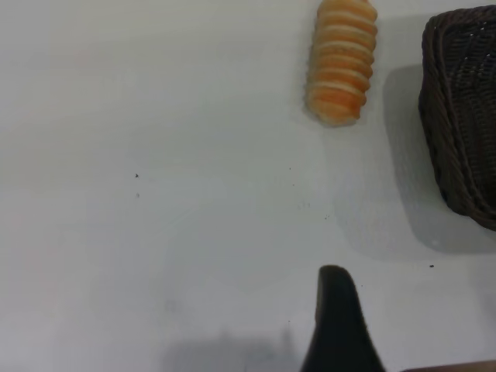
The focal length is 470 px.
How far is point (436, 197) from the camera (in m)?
0.470
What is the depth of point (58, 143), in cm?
48.2
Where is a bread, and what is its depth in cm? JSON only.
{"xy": [340, 62], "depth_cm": 46.7}
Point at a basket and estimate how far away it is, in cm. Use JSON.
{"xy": [465, 117], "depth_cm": 48.0}
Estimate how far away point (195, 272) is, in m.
0.446
